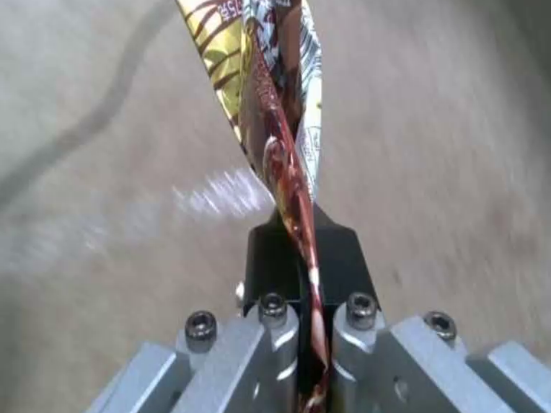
How far are the spot at pixel (134,150) and the spot at pixel (11,0) from each other?
A: 7.8 inches
B: 15.9 inches
Answer:
B
How far are the spot at pixel (522,20) and the spot at pixel (466,200) from each other?
A: 5.7 inches
B: 10.6 inches
Answer:
B
How far are the spot at pixel (433,171) and the spot at pixel (59,334) from each other?
A: 17.9 inches
B: 11.2 inches
Answer:
A
The spot at pixel (59,334) is it farther from camera than the spot at pixel (433,171)?
A: No
B: Yes
Answer:
A
Which of the two, the spot at pixel (11,0) or the spot at pixel (522,20), is further from the camera?
A: the spot at pixel (11,0)
B: the spot at pixel (522,20)
Answer:
A
Find the depth of the spot at pixel (466,200).
A: 34.0 inches
B: 16.5 inches
C: 23.7 inches
D: 48.8 inches
Answer:
B
